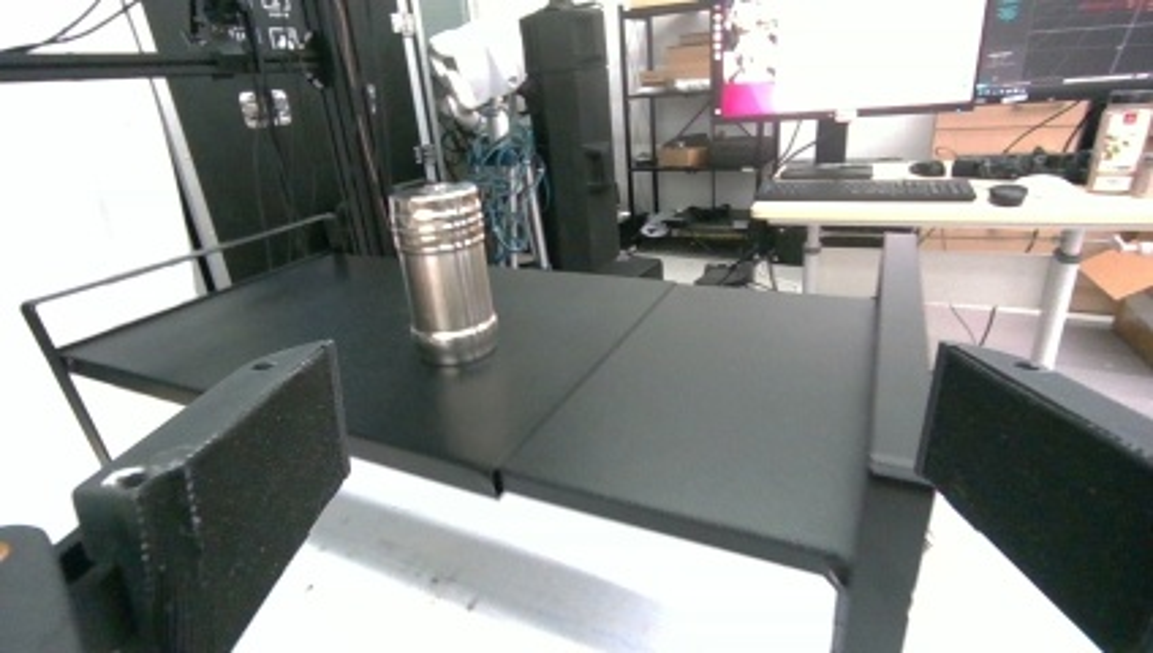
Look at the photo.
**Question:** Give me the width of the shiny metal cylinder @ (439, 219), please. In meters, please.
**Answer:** 0.037

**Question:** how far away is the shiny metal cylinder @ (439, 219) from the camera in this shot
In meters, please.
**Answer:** 0.255

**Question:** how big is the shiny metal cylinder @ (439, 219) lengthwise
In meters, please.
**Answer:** 0.080

